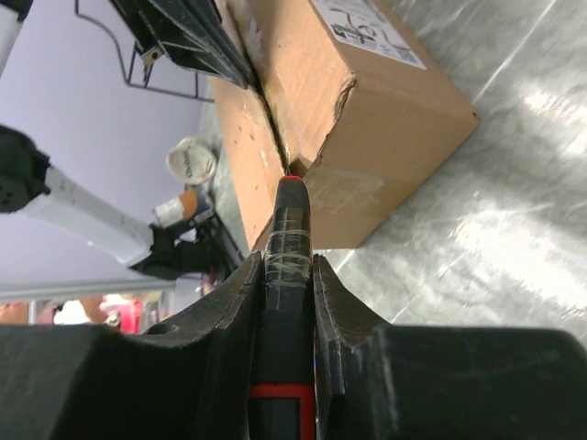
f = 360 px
Prompt: How far is the point at column 47, row 372 from where the picture was taken in cm? Round it. Tell me briefly.
Response: About 4 centimetres from the camera.

Prompt: Which object lies further away from the lens, the point at column 534, row 366 or the point at column 167, row 53? Tell me briefly.
Response: The point at column 167, row 53 is further.

Prompt: How far are the point at column 167, row 53 and the point at column 414, row 393 from each other in cm? Round it. Tell me briefly.
Response: Around 33 centimetres, point to point.

Prompt: What's nearer the camera in this picture, the point at column 414, row 393 or the point at column 218, row 274? Tell me briefly.
Response: It looks like the point at column 414, row 393 is nearer.

Prompt: distance camera the point at column 65, row 165
Give it in cm. Round it. Tell me briefly.
Response: Roughly 79 centimetres.

